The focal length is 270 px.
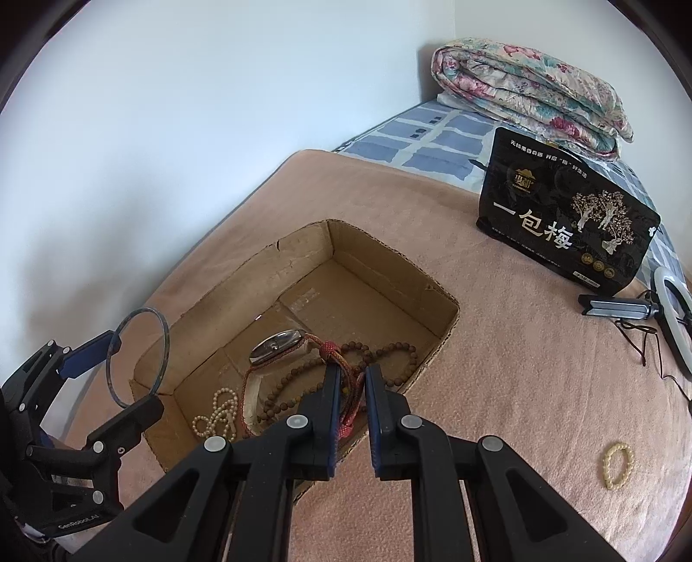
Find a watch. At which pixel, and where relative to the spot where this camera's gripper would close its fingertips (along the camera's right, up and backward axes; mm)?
[279,351], offset (-33, 12, 10)

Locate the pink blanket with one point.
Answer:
(497,345)

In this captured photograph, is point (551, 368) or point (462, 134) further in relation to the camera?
point (462, 134)

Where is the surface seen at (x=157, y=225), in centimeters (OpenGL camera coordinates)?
(-26.9, 10.5, -29.5)

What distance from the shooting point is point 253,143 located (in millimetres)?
365

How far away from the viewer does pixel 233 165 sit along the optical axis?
1.172ft

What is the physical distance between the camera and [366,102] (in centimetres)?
53.5

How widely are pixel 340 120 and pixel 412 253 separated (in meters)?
0.411

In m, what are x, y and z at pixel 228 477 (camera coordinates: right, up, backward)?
(-0.035, -0.052, -0.059)

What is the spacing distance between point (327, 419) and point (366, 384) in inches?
1.25

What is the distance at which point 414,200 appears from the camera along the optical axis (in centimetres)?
36.1

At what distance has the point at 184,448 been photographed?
0.570 ft

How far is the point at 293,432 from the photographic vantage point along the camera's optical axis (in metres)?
0.074

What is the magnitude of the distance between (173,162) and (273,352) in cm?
33.1

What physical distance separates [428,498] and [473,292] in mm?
259

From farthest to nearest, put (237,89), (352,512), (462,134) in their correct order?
(462,134) > (237,89) > (352,512)

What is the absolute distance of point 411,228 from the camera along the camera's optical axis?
1.084ft

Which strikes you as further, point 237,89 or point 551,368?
point 237,89

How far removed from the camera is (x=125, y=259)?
0.268 meters

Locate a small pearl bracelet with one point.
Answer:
(617, 466)
